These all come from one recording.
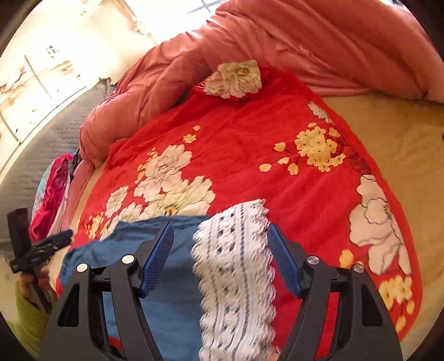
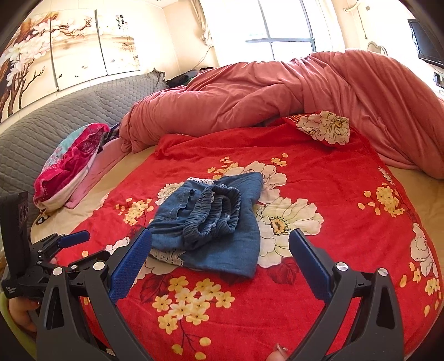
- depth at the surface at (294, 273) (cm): 18
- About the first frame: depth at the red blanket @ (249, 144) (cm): 28
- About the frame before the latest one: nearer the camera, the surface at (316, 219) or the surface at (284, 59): surface at (316, 219)
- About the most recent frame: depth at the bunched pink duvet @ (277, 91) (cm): 46
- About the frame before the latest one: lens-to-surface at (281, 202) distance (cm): 19
